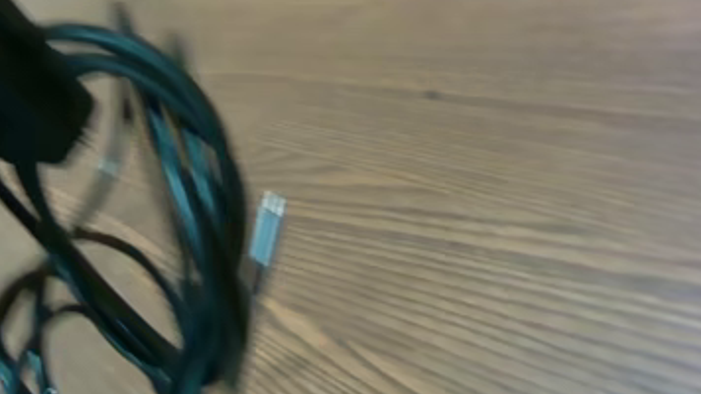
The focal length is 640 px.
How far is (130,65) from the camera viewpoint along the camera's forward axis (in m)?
0.14

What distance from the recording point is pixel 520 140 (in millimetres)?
441

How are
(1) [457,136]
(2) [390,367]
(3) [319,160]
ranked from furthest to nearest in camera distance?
(3) [319,160], (1) [457,136], (2) [390,367]

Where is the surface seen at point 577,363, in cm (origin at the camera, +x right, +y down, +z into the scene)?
(10.5, 7.9, 31.7)

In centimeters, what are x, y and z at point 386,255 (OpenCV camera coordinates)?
(2.1, 3.7, 41.0)

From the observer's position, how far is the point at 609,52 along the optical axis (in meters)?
0.47

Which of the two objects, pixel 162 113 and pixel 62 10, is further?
pixel 62 10

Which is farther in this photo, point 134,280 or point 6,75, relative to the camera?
point 134,280

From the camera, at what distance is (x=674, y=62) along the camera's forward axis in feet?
1.45

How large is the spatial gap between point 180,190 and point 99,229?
0.47 m

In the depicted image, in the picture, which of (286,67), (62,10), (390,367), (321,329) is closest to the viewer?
(390,367)

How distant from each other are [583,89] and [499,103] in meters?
0.05

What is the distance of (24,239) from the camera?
0.61 metres

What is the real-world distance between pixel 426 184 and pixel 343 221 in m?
0.06

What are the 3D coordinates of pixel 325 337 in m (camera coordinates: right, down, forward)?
(-0.015, 0.084, 0.380)

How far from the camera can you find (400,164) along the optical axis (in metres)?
0.47

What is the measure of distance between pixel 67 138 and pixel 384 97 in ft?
1.35

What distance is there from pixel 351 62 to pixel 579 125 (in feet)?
0.77

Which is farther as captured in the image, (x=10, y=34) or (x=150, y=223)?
(x=150, y=223)

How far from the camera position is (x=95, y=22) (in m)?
0.99

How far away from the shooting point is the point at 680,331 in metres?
0.31

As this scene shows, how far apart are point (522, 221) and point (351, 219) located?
113 mm

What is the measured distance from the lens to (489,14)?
56.6cm
